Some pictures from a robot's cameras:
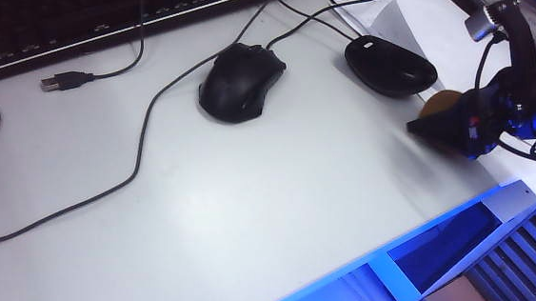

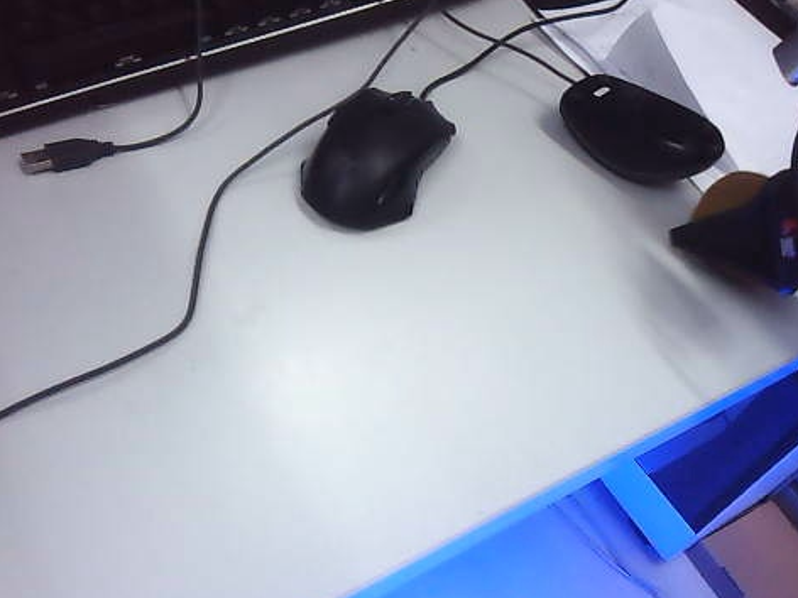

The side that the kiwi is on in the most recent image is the right.
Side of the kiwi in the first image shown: right.
